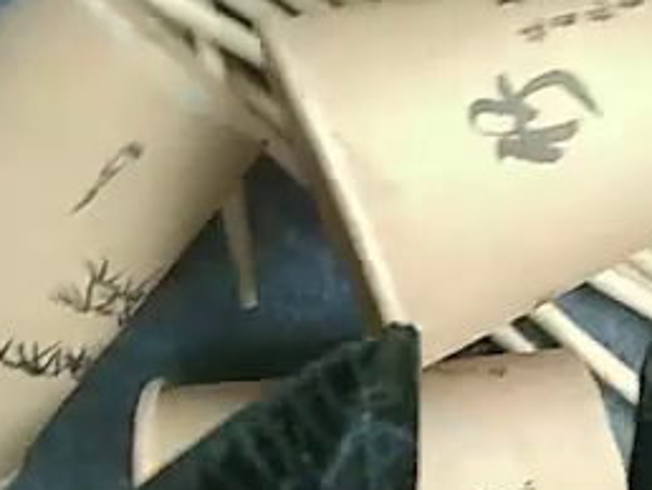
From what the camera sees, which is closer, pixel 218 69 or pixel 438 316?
pixel 438 316

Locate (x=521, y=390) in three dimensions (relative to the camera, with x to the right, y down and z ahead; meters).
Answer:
(0.038, 0.029, 0.225)

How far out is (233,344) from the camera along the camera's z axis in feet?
0.885

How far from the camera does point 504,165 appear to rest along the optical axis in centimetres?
18.7

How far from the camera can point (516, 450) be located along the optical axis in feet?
0.709

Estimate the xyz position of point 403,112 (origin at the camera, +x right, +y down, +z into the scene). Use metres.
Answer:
(0.012, -0.021, 0.185)

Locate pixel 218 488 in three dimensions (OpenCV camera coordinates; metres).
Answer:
(-0.009, 0.021, 0.104)

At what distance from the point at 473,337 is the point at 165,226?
6.1 centimetres

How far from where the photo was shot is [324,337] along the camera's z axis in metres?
0.268

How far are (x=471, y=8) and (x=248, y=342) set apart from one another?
10.5 cm

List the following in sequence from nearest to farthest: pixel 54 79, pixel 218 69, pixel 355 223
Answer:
pixel 355 223 < pixel 54 79 < pixel 218 69

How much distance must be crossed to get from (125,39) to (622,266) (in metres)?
0.123

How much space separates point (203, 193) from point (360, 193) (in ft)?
0.157

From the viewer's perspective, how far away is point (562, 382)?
0.225m

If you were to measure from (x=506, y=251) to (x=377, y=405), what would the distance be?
0.077m

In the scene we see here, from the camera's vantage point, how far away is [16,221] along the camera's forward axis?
20.6cm

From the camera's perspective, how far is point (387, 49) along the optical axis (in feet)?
0.622

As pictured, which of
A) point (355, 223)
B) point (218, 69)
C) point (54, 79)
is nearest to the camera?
point (355, 223)

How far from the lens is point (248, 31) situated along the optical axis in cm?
25.8

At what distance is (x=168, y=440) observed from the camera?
8.84 inches

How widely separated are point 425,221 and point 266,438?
78 mm

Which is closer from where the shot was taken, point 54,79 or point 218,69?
point 54,79
